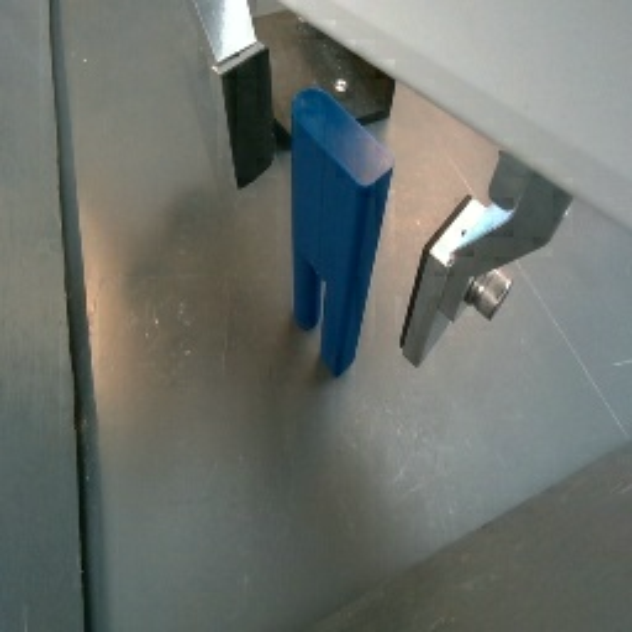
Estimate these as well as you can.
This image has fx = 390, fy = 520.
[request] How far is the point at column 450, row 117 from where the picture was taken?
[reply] approximately 28.6 centimetres
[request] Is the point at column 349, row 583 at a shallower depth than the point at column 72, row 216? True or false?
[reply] true
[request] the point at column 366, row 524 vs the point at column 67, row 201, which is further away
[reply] the point at column 67, row 201
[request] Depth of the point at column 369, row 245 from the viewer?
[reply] approximately 13.4 centimetres
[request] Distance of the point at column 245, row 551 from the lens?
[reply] approximately 16.5 centimetres
